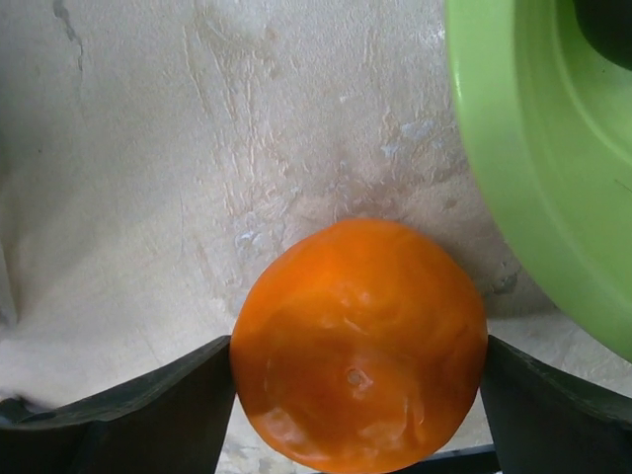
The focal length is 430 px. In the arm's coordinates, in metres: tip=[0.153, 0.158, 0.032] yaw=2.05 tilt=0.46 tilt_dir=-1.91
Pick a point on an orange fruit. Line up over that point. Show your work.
Orange fruit: at (358, 340)
Going straight down, the gripper lands at: (357, 348)
Offset right in the picture ≈ 0.010 m
Offset up in the picture ≈ 0.024 m
Picture right, in the arm's axes = (cos(yaw), sin(yaw)) = (cos(2.05), sin(2.05)) = (-0.461, 0.887)
Picture up, in the arm's axes = (-sin(yaw), cos(yaw)) = (-0.887, -0.461)
Move = offset right · picture right + offset up · picture up = 0.010 · (-0.461, 0.887) + 0.024 · (-0.887, -0.461) = (-0.026, -0.002) m
New position = tip + move = (0.153, 0.158) + (-0.026, -0.002) = (0.127, 0.156) m
Distance to move = √((-0.026)² + (-0.002)²) = 0.026 m
Lined up before the move (within 0.02 m)? 0.026 ≥ 0.02, so no
